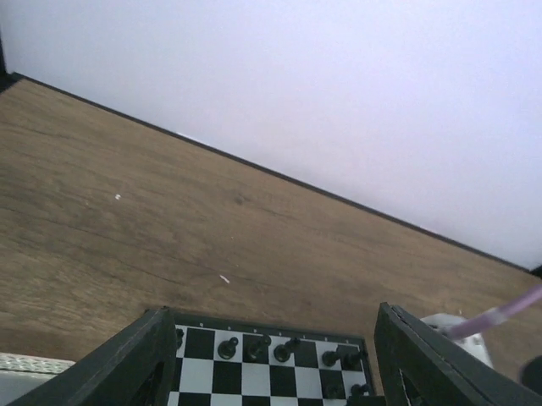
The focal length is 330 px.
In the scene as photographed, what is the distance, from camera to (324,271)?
511 millimetres

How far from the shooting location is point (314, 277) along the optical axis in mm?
496

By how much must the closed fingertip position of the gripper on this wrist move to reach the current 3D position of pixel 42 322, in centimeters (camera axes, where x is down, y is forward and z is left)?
(7.9, 22.4, 22.6)

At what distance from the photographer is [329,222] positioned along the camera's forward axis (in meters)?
0.588

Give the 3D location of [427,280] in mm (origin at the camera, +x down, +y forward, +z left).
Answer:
(135, 597, -277)

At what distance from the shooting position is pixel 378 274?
1.823 feet

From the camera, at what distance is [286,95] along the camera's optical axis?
21.09 inches

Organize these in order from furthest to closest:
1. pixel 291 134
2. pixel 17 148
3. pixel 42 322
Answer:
1. pixel 291 134
2. pixel 17 148
3. pixel 42 322

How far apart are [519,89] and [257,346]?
53.3cm

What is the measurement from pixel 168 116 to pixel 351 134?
1.052ft

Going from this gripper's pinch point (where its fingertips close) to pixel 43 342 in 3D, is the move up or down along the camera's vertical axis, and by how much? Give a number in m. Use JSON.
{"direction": "down", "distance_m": 0.094}

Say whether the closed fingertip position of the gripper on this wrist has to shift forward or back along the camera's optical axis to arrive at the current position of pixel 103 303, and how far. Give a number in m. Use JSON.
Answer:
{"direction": "forward", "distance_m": 0.258}

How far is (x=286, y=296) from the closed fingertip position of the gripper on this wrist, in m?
0.371

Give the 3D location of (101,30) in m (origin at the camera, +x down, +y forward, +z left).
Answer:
(-0.260, 0.485, 0.256)

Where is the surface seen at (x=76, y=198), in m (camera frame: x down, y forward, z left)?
(-0.010, 0.420, 0.253)

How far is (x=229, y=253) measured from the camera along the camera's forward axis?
462 mm

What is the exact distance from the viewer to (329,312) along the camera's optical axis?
0.466m

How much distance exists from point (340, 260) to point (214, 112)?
32.6 cm

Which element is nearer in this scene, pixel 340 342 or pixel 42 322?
pixel 42 322

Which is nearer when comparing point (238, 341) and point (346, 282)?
point (238, 341)

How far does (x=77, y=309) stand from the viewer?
0.340 meters

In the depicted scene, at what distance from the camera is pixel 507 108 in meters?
0.524

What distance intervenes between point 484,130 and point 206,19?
481 mm

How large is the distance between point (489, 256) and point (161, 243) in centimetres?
74.5

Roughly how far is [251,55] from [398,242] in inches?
16.76

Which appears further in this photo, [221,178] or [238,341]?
[221,178]

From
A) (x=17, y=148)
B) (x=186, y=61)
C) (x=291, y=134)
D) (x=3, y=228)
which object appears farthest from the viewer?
(x=291, y=134)
